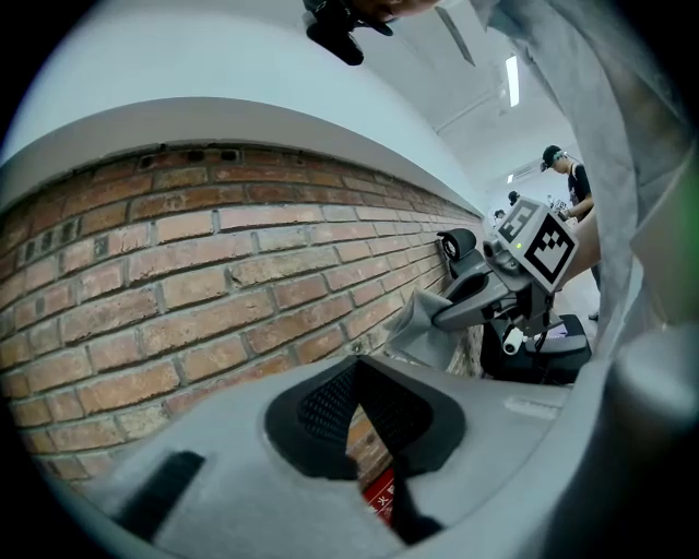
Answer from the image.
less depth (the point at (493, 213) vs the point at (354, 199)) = The point at (354, 199)
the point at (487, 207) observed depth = 2924 millimetres
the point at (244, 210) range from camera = 286 millimetres
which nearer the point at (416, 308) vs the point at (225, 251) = The point at (416, 308)
